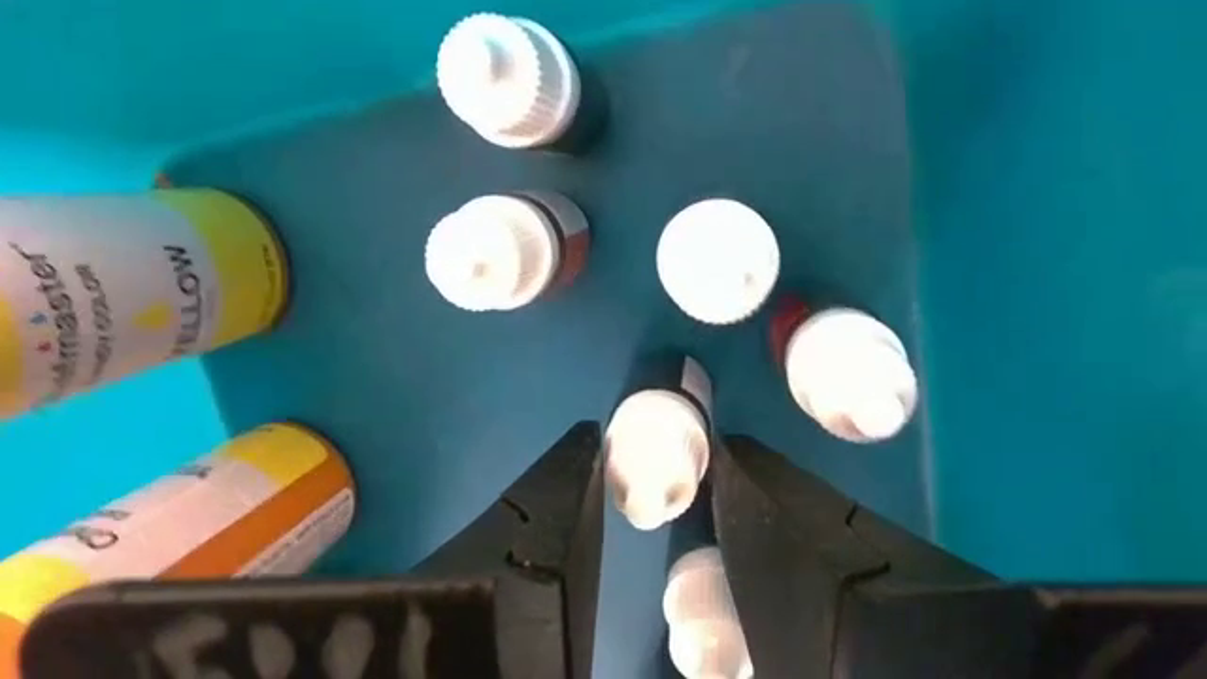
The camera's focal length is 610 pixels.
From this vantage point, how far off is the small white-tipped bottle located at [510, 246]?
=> Roughly 9.0 cm.
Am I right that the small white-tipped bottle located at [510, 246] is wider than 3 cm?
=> No.
